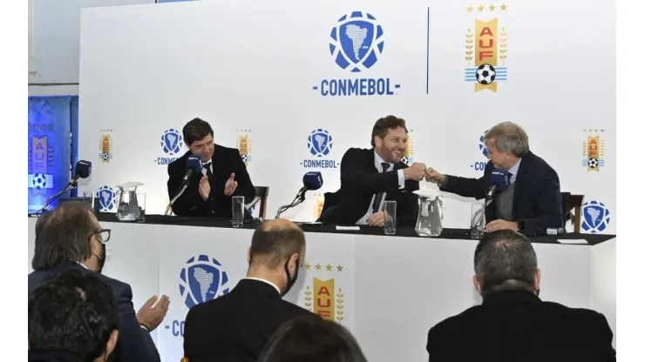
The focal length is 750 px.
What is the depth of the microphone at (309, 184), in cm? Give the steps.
Opposite edges: (275, 217), (322, 178)
Physical size across the line of sight ~ 30.5 cm
Size in pixels = sqrt((322 - 275)**2 + (217 - 178)**2) = 61 px
Depth = focal length * physical size / size in pixels = 750 * 30.5 / 61 = 375.0 cm
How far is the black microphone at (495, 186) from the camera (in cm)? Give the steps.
Opposite edges: (494, 168), (487, 206)
Physical size across the line of sight ~ 17.4 cm
Size in pixels = sqrt((494 - 487)**2 + (206 - 168)**2) = 39 px
Depth = focal length * physical size / size in pixels = 750 * 17.4 / 39 = 334.6 cm
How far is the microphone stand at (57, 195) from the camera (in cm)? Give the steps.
Opposite edges: (35, 214), (77, 180)
Physical size across the line of sight ~ 30.8 cm
Size in pixels = sqrt((77 - 35)**2 + (214 - 180)**2) = 54 px
Depth = focal length * physical size / size in pixels = 750 * 30.8 / 54 = 427.8 cm
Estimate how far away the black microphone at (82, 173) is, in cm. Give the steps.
Opposite edges: (82, 159), (74, 187)
Physical size across the line of sight ~ 18.6 cm
Size in pixels = sqrt((82 - 74)**2 + (187 - 159)**2) = 29 px
Depth = focal length * physical size / size in pixels = 750 * 18.6 / 29 = 481.0 cm
